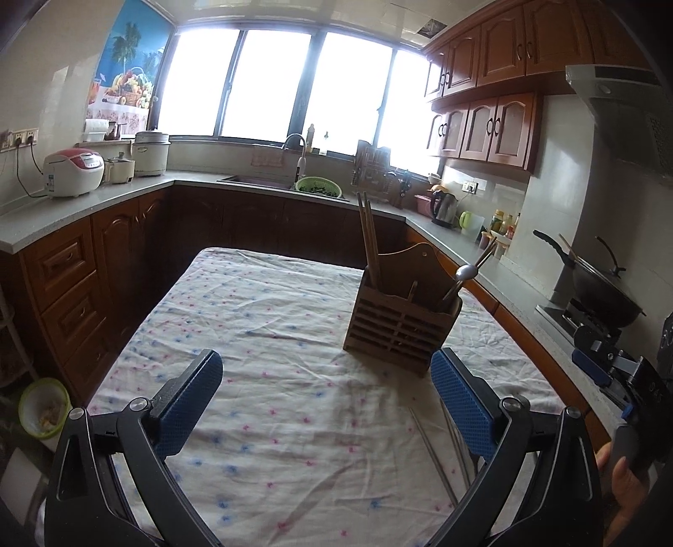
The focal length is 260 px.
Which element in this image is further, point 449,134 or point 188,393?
point 449,134

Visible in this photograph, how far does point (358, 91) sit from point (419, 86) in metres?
0.55

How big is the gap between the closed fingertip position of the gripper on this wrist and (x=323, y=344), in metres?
0.28

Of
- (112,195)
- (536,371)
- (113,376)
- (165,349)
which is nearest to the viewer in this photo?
(113,376)

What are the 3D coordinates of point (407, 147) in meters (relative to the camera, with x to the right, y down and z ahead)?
(0.726, -1.109, 1.971)

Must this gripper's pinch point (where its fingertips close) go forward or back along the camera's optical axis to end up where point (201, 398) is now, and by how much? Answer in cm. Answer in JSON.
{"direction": "back", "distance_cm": 4.6}

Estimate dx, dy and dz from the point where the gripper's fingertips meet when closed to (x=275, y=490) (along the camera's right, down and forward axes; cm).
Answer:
(-4.5, 16.6, 4.9)

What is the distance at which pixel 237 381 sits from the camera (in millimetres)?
294

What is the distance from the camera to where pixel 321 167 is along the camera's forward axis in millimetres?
1826

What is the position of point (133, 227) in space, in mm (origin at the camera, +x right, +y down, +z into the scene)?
(-918, -234, 997)

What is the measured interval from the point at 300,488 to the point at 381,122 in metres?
2.30

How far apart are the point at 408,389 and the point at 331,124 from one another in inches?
81.99

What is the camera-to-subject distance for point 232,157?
69.56 inches

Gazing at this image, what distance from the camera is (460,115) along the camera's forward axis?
4.300 feet

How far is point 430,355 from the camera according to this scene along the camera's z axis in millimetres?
353

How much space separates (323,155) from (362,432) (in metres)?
1.89

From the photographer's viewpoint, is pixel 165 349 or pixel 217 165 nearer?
pixel 165 349

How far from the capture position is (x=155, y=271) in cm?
131.4

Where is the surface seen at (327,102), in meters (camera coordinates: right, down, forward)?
(0.034, -1.425, 1.797)

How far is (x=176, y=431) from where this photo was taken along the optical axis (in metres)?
0.06

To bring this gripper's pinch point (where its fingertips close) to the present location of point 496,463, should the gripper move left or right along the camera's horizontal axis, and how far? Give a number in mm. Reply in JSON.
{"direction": "right", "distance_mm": 43}

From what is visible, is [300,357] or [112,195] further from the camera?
[112,195]

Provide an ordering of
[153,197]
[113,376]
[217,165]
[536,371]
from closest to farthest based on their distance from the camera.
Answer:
1. [113,376]
2. [536,371]
3. [153,197]
4. [217,165]

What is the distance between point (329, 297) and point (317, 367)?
0.21m

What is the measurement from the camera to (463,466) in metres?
0.22

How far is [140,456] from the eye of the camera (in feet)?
0.13

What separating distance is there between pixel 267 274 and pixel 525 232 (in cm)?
107.0
